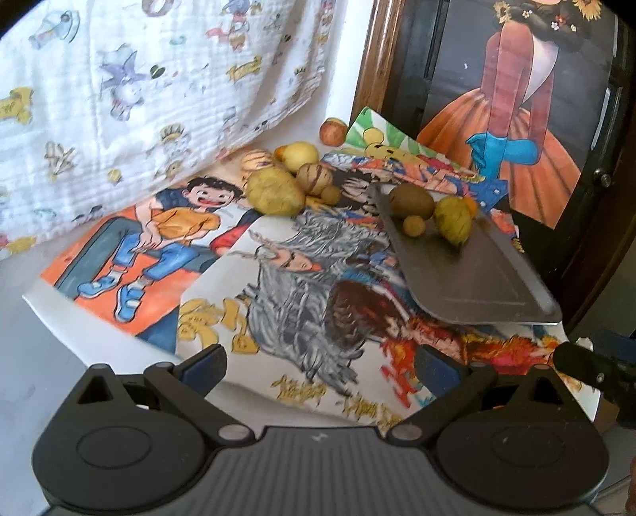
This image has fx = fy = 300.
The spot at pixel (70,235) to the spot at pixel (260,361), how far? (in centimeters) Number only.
23.5
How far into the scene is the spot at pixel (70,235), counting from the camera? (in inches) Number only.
8.4
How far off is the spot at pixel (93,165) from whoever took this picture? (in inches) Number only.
7.4
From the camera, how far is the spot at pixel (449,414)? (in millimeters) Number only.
63
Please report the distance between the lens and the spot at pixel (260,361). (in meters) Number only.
0.169
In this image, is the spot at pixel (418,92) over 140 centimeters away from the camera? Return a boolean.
False
